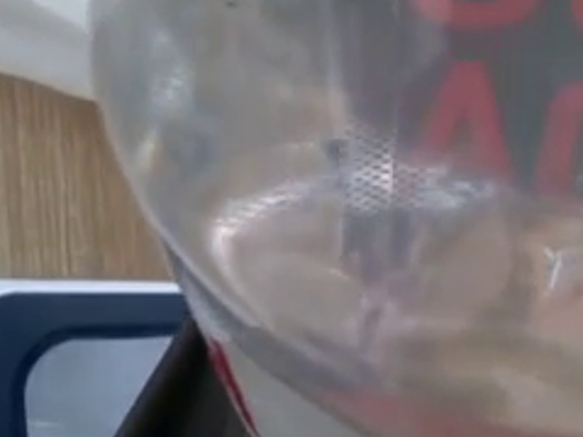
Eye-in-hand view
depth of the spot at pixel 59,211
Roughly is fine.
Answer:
approximately 11in
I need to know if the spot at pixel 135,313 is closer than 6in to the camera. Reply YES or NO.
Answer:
NO
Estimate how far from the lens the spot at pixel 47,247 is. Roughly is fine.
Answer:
approximately 11in
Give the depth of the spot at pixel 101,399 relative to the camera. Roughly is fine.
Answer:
approximately 8in
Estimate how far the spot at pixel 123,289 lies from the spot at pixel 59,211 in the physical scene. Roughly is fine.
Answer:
approximately 3in
